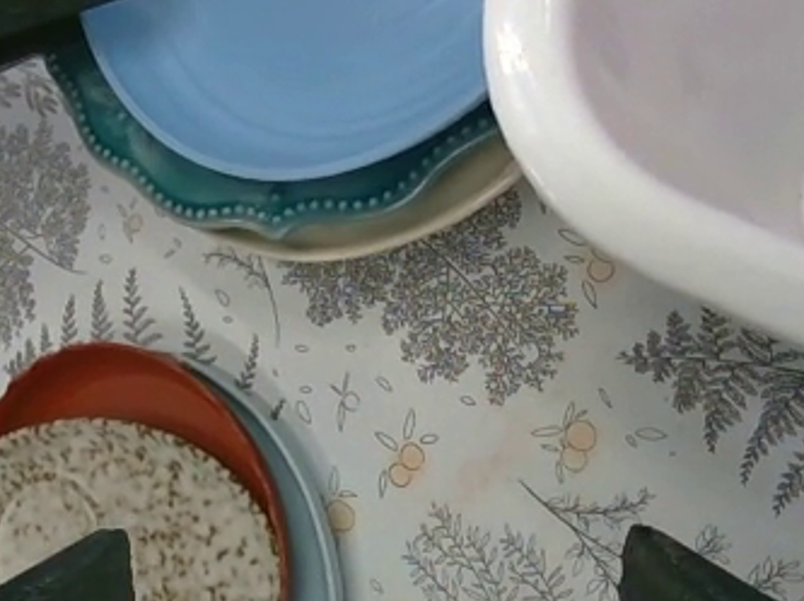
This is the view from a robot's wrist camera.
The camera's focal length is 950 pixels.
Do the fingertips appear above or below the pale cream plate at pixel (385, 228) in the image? In the image, the fingertips are below the pale cream plate at pixel (385, 228).
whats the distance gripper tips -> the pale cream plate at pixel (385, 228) About 15.0 cm from the pale cream plate at pixel (385, 228).
